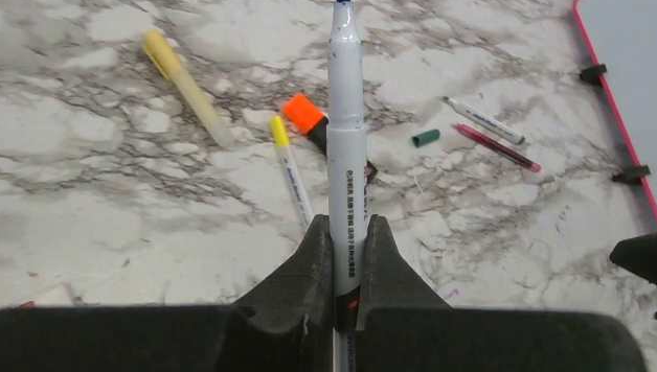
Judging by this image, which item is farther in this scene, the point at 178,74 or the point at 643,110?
the point at 643,110

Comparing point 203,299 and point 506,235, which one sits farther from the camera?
point 506,235

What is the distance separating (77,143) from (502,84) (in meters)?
0.46

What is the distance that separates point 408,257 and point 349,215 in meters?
0.31

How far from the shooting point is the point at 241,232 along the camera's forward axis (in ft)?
1.24

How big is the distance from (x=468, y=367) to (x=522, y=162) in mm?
518

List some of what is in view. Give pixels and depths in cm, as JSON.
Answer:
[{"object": "green cap", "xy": [426, 138], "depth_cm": 46.3}, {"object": "thin white pen", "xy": [483, 120], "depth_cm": 50.2}, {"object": "yellow-ended pen", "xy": [292, 172], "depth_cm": 40.4}, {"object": "dark red pen", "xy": [497, 146], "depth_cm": 49.4}, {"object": "yellow pen", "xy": [184, 85], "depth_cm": 38.8}, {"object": "blue-tipped pen", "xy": [344, 111], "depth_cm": 10.8}]

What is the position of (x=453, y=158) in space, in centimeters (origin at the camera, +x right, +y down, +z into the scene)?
(13.5, -3.0, 47.7)

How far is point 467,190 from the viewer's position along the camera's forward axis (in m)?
0.47

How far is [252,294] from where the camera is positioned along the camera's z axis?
0.289ft

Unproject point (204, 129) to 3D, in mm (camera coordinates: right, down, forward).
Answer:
(-105, -49, 400)

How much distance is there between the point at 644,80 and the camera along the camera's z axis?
551mm

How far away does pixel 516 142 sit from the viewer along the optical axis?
20.09 inches

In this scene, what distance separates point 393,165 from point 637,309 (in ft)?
1.09

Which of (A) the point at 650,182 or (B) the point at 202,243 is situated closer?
(B) the point at 202,243

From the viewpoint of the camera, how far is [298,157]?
419mm

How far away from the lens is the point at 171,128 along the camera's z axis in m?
0.39

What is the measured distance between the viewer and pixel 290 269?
0.10 meters
